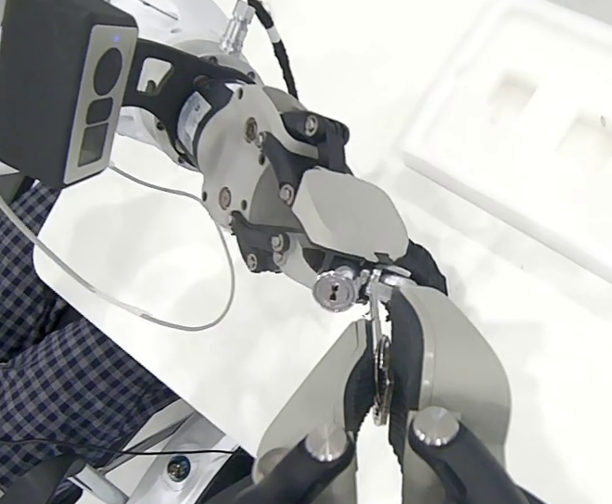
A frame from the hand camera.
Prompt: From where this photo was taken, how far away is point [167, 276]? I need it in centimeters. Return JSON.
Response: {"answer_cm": 59.4}

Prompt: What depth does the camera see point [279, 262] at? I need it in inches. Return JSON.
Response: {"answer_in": 9.2}

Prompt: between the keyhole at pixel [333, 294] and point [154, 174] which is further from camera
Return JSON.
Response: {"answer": "point [154, 174]"}

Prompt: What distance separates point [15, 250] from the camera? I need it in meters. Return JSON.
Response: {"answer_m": 0.766}

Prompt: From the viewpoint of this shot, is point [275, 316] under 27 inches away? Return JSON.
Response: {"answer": true}

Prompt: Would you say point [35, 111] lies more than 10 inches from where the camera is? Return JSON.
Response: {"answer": false}

